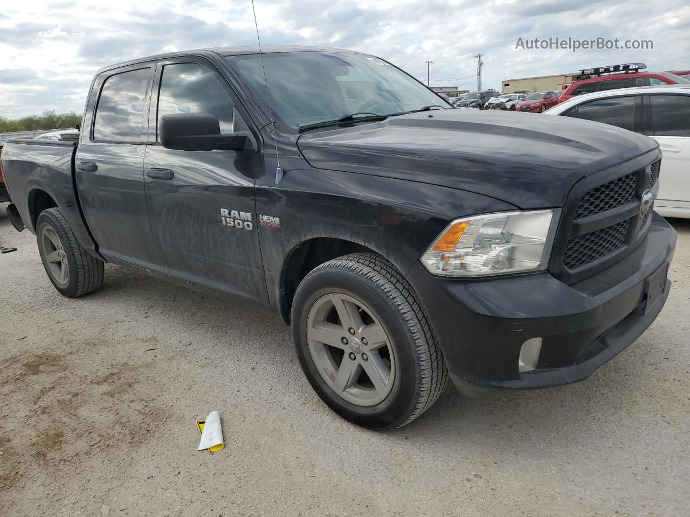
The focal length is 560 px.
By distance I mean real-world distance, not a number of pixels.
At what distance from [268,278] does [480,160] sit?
4.27 feet

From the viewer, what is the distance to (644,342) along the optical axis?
3314 mm

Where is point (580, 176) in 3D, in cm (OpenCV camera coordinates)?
(88, -31, 210)

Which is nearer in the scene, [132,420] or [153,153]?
[132,420]

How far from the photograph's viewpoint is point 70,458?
267 centimetres

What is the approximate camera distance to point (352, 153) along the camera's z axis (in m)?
2.51

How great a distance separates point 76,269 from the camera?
4.64 metres

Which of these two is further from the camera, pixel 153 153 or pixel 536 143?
pixel 153 153

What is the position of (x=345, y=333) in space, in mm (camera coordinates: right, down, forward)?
(4, 350, 2607)

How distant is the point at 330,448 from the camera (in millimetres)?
2588

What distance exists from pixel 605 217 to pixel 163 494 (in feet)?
7.09

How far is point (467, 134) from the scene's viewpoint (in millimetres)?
2564

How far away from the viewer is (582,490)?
2.20 metres

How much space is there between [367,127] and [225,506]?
75.1 inches

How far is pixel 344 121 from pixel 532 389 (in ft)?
5.55

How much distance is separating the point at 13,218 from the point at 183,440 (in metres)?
3.82

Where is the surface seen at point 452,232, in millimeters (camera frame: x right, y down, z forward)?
(401, -96, 2100)

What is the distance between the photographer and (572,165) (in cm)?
213

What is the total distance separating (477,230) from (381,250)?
43cm

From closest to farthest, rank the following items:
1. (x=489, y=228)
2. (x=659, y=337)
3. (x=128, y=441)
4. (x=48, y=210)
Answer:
1. (x=489, y=228)
2. (x=128, y=441)
3. (x=659, y=337)
4. (x=48, y=210)

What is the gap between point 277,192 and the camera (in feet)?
8.90

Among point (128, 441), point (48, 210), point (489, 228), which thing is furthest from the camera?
point (48, 210)

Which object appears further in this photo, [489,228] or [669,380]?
[669,380]
